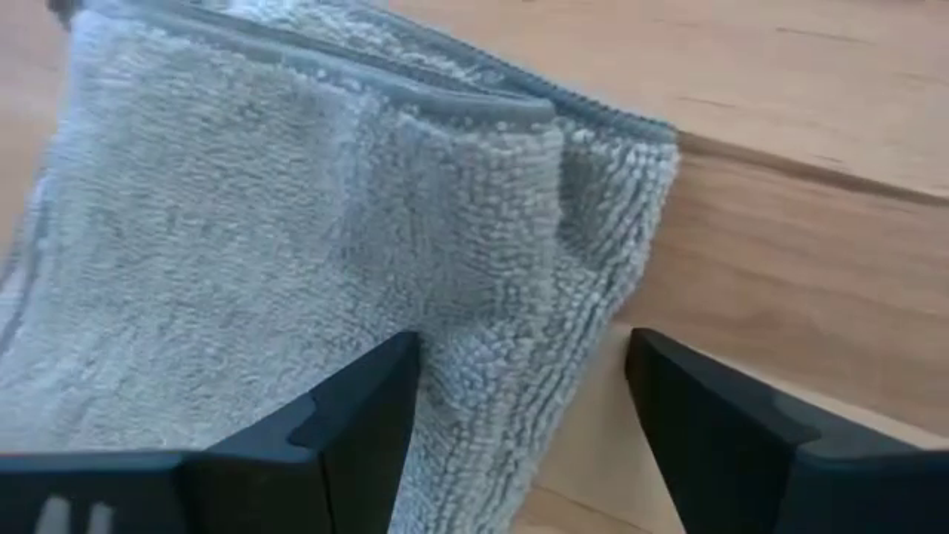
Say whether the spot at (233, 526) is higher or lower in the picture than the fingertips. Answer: lower
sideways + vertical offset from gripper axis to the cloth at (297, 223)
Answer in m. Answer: left 0.055 m, up 0.026 m
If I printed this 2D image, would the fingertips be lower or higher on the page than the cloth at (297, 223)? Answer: lower
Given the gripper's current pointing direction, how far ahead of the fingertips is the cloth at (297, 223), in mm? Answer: 16 mm
